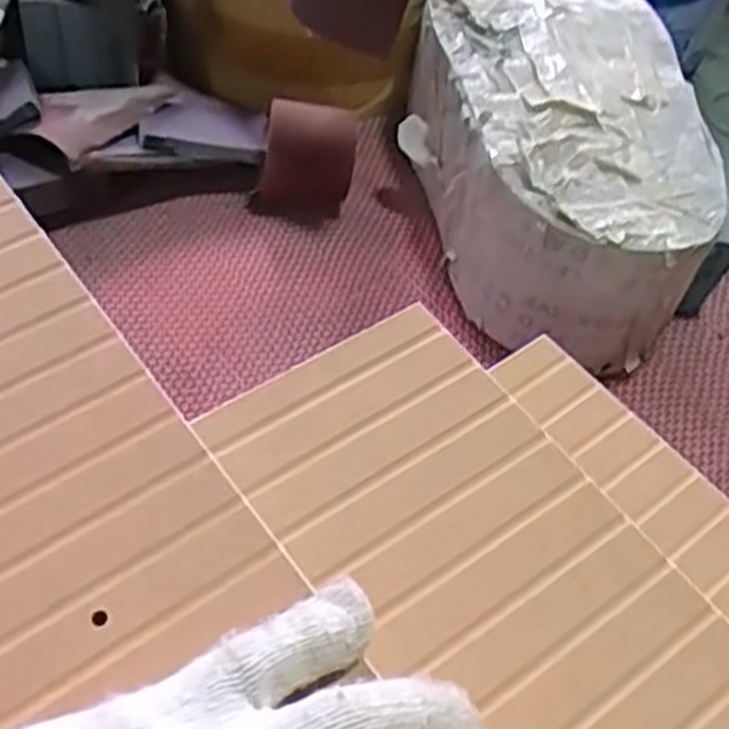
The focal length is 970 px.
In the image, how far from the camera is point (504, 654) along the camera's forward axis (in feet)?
1.018

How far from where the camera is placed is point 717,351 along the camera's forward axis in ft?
2.123

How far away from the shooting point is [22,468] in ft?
1.010

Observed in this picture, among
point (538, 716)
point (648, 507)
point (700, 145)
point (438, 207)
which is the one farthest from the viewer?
point (438, 207)

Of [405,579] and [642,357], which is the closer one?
[405,579]

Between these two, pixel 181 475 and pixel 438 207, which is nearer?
pixel 181 475

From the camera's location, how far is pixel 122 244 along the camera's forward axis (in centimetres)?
68.0

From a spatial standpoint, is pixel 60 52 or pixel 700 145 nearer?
pixel 700 145

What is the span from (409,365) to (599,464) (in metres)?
0.123

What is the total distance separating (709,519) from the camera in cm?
43.4

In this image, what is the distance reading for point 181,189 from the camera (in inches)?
26.69

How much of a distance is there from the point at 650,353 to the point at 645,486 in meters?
0.213

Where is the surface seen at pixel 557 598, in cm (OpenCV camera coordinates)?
(6.3, 7.6, 32.4)

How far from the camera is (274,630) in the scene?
27.0 cm

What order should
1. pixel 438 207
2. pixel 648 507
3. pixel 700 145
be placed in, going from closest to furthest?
pixel 648 507
pixel 700 145
pixel 438 207

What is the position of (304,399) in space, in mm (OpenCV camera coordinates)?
(-22, 13, 358)

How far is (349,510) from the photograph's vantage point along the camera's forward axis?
334mm

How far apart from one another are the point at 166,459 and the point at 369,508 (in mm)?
72

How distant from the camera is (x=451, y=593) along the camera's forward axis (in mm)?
320

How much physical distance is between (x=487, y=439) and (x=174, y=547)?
12.1 cm

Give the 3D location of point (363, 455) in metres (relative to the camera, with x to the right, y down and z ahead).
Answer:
(-0.001, 0.032, 0.347)

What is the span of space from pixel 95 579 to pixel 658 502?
0.839ft

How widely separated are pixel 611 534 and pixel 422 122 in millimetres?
398
